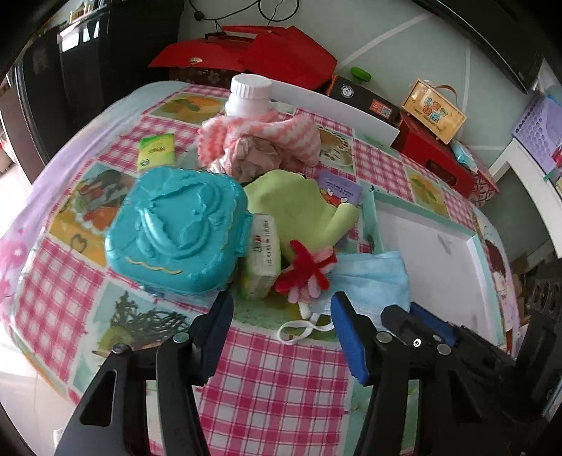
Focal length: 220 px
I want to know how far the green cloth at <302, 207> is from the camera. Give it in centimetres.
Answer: About 20.4 centimetres from the camera.
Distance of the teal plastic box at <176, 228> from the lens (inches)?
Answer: 3.9 inches or so.
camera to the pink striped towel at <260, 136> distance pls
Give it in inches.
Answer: About 7.7 inches.
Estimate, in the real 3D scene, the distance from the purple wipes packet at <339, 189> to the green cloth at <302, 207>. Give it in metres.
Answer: I get 0.079 metres.
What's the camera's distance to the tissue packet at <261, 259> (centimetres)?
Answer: Roughly 13.2 centimetres.
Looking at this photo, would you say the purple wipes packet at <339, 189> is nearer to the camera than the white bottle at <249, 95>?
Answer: no
